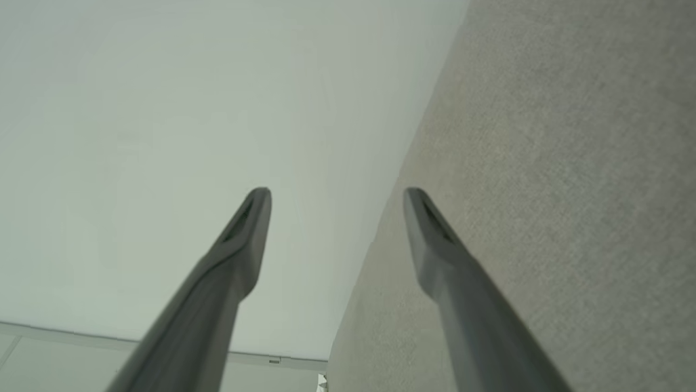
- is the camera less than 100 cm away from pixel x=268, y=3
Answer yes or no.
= yes
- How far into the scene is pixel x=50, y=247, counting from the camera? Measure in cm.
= 82.2
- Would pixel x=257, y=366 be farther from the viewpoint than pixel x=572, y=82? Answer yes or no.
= yes
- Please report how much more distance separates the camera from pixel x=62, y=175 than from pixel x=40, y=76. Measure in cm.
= 12.7
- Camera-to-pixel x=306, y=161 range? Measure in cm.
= 69.5
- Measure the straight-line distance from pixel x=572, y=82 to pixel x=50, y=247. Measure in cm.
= 113.2
